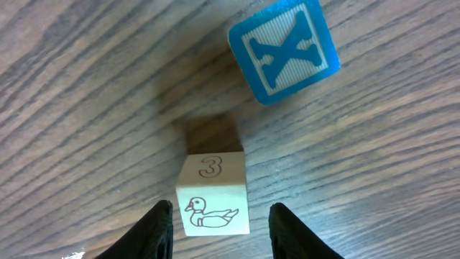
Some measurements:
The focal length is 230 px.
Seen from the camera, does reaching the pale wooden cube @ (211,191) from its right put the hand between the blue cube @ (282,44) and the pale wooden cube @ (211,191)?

Yes

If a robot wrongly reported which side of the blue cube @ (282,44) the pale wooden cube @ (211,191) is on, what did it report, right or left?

Right

